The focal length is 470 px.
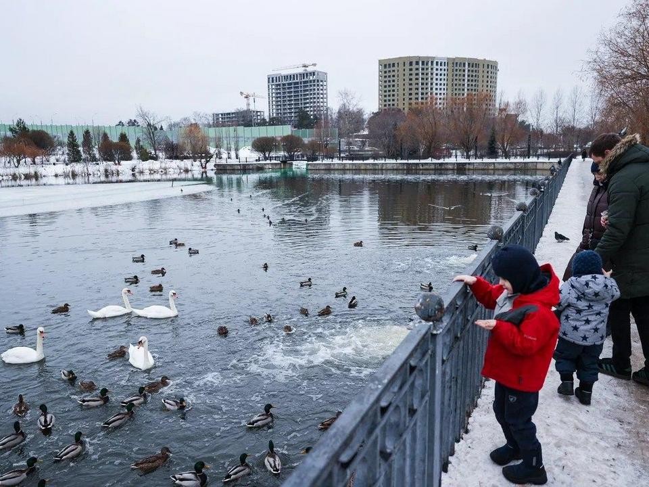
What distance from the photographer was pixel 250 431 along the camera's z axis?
23.3 ft

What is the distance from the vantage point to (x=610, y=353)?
4695 millimetres

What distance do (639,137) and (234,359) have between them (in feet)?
24.9

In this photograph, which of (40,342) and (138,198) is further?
(138,198)

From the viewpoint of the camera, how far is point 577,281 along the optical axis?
3.69 metres

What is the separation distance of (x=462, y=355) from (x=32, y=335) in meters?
10.9

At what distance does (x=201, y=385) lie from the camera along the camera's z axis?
8.34m

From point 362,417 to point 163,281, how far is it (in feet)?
46.1

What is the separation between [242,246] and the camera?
18.9 meters

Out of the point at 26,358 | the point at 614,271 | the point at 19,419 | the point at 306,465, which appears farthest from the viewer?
the point at 26,358

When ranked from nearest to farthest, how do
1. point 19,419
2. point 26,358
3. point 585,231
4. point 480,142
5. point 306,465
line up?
point 306,465 → point 585,231 → point 19,419 → point 26,358 → point 480,142

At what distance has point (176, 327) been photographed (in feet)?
36.4

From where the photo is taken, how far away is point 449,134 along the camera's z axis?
7294 cm

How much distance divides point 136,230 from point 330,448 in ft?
78.9

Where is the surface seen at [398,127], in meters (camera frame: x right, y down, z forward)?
(12.23, -19.16, 77.38)

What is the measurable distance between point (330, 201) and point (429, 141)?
1738 inches

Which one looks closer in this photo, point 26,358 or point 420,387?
point 420,387

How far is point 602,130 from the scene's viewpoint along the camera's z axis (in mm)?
39938

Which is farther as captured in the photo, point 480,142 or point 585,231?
point 480,142

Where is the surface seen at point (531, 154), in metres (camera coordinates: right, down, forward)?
(33.83, -14.56, 76.69)

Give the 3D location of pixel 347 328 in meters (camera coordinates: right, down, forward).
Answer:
(0.51, 1.91, 10.55)

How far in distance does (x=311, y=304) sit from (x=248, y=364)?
3.37 meters

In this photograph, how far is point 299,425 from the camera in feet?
23.8
